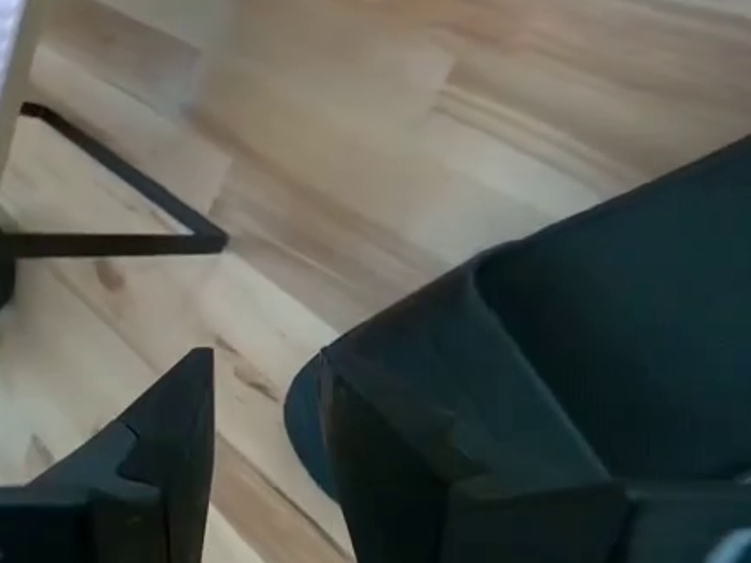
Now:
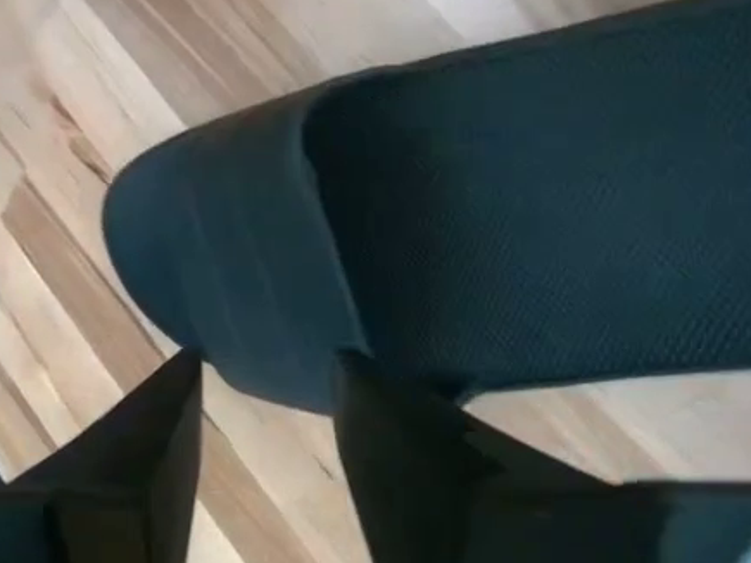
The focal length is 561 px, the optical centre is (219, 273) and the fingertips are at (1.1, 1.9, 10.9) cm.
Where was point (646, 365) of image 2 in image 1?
out of view
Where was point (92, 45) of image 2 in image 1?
[249, 290]
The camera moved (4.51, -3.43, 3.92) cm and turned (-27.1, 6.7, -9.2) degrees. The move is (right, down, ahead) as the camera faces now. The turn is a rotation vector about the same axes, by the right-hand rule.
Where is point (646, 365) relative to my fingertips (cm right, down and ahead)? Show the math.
Same point in image 1: out of view, so can't triangulate
Depth by eye ≈ 14.5 cm
Right of the camera ≈ 11.2 cm
Down from the camera ≈ 2.4 cm
Offset = (right, down, depth) - fingertips = (11.2, 2.4, 14.5) - (1.1, 1.9, 10.9) = (10.1, 0.5, 3.6) cm
Between the fingers? no
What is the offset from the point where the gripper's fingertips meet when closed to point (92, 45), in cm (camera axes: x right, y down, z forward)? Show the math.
Same point in image 1: (249, 290)
Lens distortion: small
With the camera's turn undone = (249, 290) rotated by (27.1, -6.7, 9.2) degrees = (202, 8)
Disparity in x = 202 - 92 = 110 px
Pixels from centre = 202 - 219 = -17 px
Depth = (focal length × move right - pixels from centre × move ahead) / disparity = (561 × 4.51 - (-17) × 3.92) / 110 = (2530.11 - (-66.64)) / 110 = 2596.75 / 110 = 23.6 cm
Right of the camera = (x - centre x) × depth / focal length = (92 - 219) × 23.6 / 561 = -5.3 cm
Down from the camera = (y - centre y) × depth / focal length = (45 - 273) × 23.6 / 561 = -9.6 cm
Offset = (right, down, depth) - fingertips = (-5.3, -9.6, 23.6) - (1.1, 1.9, 10.9) = (-6.4, -11.5, 12.7) cm
Between the fingers? no
